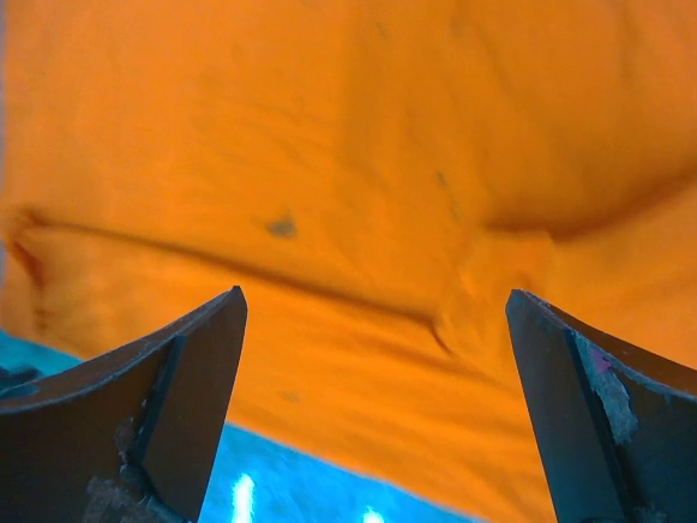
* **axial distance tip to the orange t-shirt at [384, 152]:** 12.9 cm
